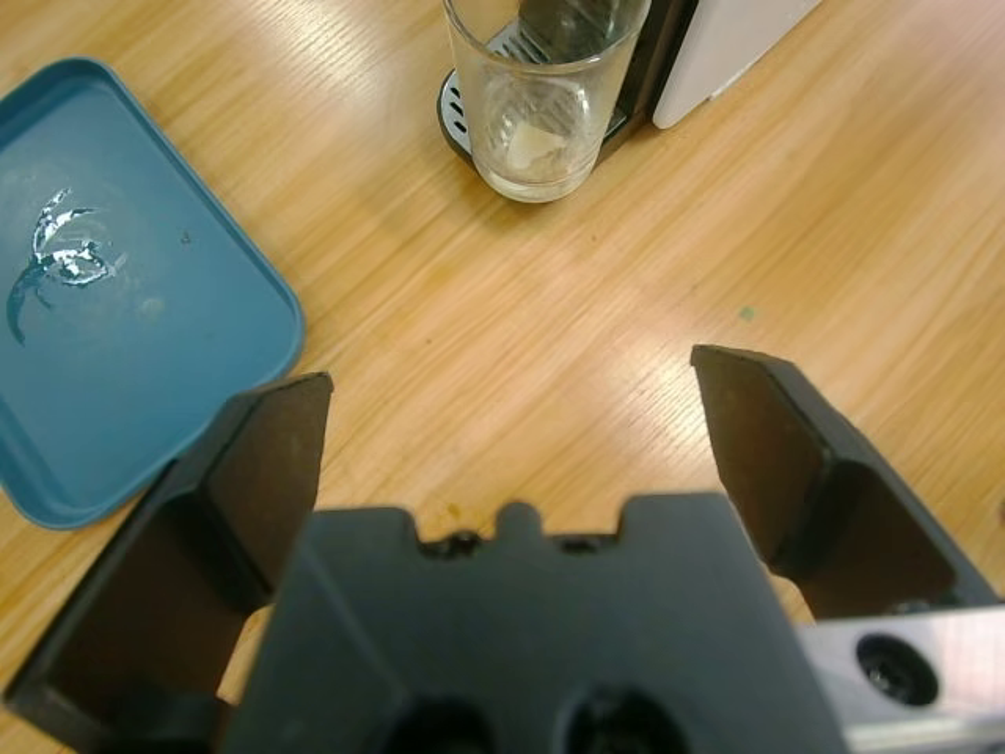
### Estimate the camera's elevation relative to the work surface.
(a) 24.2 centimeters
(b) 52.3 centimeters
a

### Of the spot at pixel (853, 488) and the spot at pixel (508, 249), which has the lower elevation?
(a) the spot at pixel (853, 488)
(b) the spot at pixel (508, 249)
b

